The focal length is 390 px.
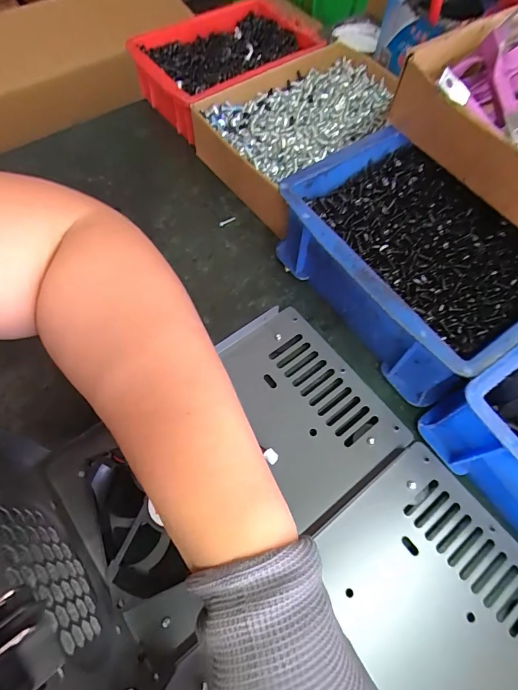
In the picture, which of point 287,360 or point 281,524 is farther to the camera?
point 287,360

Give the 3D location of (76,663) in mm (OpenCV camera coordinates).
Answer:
(-79, 139, 172)

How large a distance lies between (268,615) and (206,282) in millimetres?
287

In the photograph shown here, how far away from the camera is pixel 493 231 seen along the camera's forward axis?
34.2 centimetres

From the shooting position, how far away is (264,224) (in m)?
0.407

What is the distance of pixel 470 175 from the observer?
0.312 metres

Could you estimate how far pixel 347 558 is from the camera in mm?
263

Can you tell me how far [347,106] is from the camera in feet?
1.443

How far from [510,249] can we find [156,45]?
17.38 inches

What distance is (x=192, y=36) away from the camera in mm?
469

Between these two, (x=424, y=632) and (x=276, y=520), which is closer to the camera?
(x=276, y=520)

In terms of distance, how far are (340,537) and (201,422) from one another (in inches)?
6.50

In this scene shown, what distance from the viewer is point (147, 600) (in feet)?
0.800

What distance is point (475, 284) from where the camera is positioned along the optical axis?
1.082ft

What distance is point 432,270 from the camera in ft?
1.111

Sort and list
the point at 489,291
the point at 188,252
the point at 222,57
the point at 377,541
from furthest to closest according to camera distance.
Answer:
the point at 222,57
the point at 188,252
the point at 489,291
the point at 377,541

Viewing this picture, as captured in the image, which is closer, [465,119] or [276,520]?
[276,520]

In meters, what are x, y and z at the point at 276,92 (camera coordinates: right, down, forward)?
(0.020, -0.277, 0.433)

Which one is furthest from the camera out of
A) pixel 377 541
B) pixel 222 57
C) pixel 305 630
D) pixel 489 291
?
pixel 222 57

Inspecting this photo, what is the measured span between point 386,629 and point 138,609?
155mm

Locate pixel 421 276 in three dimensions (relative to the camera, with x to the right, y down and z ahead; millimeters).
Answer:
(137, -57, 332)

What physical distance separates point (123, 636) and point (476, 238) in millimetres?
389

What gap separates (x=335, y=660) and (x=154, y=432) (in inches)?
3.97
